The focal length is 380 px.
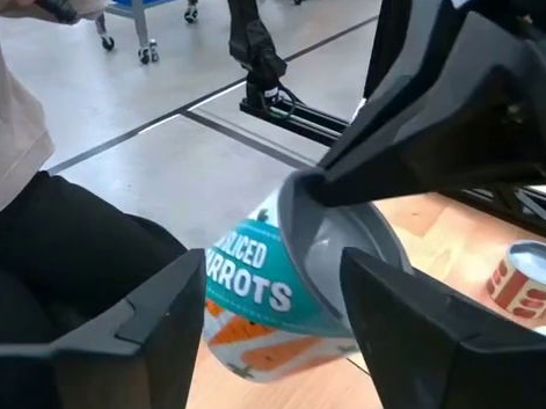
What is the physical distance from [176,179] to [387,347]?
1.989 m

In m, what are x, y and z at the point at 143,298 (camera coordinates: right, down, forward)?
(-0.025, 0.018, 0.068)

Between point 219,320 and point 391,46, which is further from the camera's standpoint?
point 391,46

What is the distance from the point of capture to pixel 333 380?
32.0cm

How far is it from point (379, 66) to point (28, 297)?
65.8 centimetres

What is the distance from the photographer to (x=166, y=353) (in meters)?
0.063

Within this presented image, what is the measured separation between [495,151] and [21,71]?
400.4cm

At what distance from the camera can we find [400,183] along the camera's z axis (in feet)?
0.445

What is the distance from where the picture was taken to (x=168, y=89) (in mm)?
2869

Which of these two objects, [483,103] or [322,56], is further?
[322,56]

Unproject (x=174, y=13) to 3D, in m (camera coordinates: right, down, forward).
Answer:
(-1.240, -2.394, 4.540)

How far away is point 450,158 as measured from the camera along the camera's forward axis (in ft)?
0.415

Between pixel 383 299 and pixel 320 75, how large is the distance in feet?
10.642

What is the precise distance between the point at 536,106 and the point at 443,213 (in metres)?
0.494

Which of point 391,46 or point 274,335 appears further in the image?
point 391,46

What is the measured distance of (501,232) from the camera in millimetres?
535

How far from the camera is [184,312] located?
0.075 m

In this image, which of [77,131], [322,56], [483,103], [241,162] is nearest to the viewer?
[483,103]

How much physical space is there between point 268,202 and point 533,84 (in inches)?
3.12

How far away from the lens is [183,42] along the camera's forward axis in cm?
373.4

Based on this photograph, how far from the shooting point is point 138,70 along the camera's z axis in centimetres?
317.2

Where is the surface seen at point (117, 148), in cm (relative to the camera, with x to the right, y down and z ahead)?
(-95.6, -34.1, 220.8)

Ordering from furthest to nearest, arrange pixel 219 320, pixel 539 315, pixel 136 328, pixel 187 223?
pixel 187 223 > pixel 539 315 > pixel 219 320 > pixel 136 328
